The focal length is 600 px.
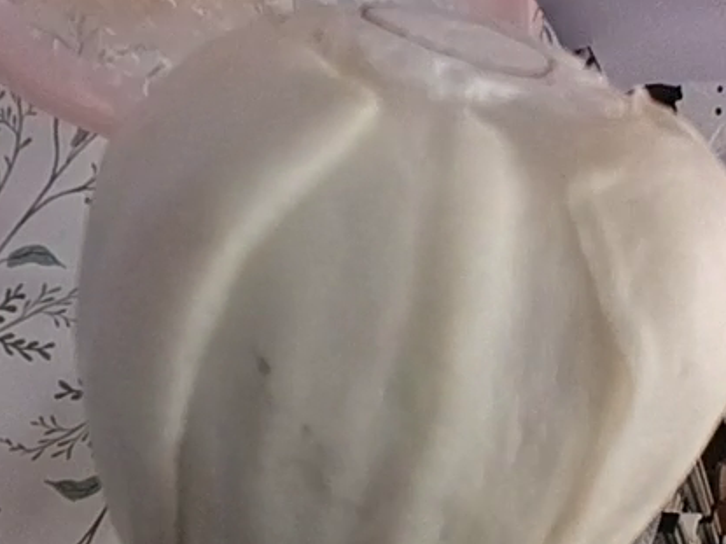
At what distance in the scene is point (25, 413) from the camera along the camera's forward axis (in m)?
0.224

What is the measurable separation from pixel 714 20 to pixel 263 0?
52.7 centimetres

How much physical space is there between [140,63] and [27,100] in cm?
6.3

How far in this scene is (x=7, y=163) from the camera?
0.769ft

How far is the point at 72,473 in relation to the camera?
23.3cm

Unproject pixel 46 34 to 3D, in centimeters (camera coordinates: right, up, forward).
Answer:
(-15.2, 11.9, 24.8)

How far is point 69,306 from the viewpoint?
246mm

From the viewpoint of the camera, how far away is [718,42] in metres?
0.585

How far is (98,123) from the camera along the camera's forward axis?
265 mm

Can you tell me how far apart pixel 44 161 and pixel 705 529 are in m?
0.953

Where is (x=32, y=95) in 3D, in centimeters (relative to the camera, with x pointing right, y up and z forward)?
(-15.5, 8.6, 24.5)

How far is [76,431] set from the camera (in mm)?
238

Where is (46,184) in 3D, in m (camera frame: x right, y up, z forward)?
(-0.144, 0.042, 0.246)

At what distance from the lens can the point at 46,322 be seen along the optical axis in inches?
9.35

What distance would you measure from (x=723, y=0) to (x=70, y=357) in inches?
27.71

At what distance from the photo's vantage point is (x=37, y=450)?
224mm
